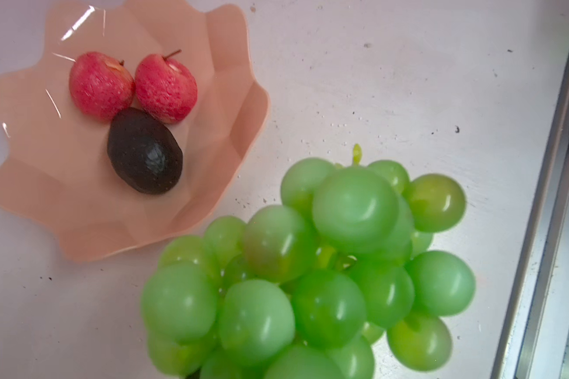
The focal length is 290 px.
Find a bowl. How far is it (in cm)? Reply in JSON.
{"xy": [39, 189], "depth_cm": 26.1}
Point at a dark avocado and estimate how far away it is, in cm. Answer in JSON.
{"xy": [145, 157], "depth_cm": 24.2}
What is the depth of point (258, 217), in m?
0.08
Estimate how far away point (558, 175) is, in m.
0.26
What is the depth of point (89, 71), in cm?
26.9
